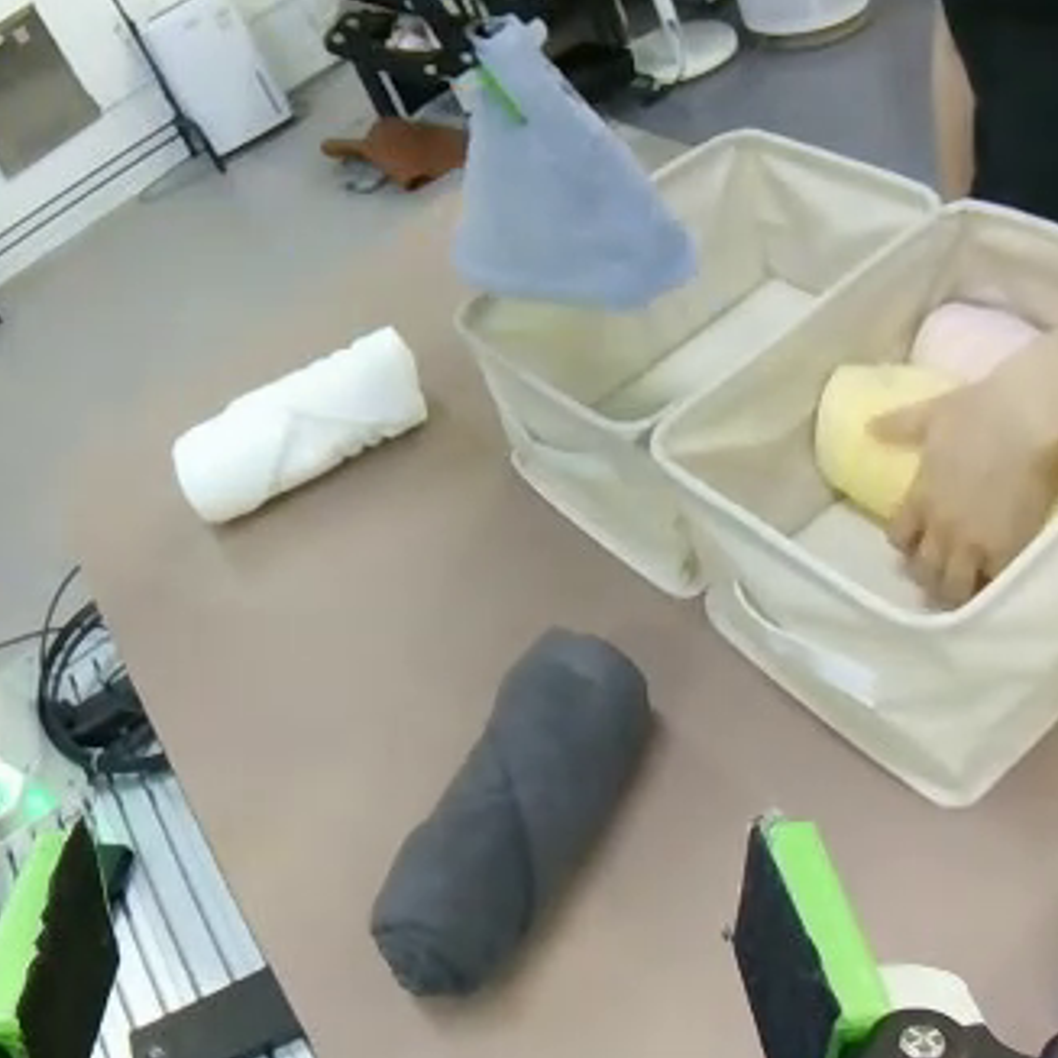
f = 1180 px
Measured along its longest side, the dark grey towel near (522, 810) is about 0.208 m.
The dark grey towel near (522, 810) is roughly 0.079 m across.
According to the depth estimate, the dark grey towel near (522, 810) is 0.576 m from the camera.
